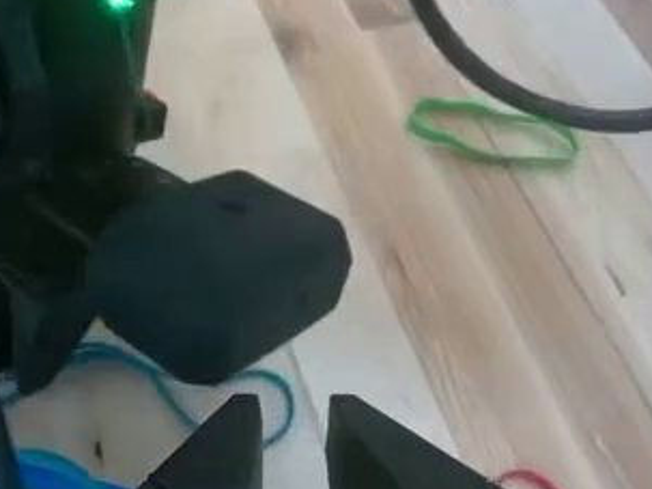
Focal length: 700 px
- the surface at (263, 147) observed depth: 0.31 m.
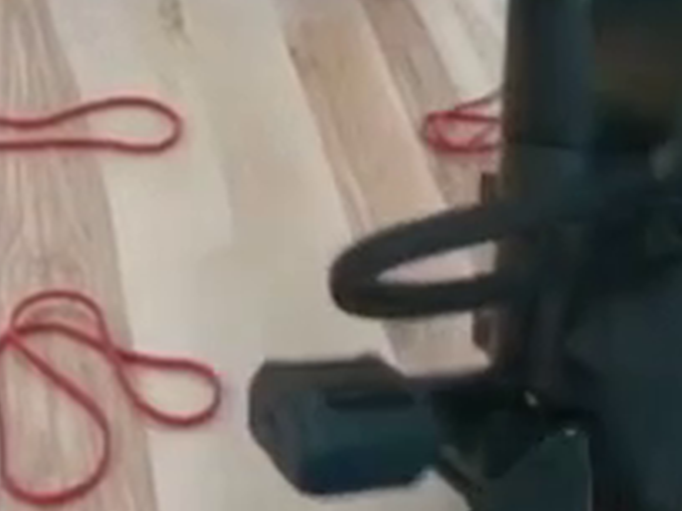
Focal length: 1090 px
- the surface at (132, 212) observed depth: 0.43 m.
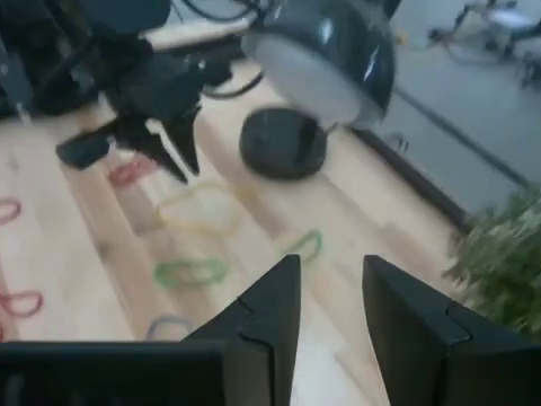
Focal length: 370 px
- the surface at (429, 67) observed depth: 2.41 m.
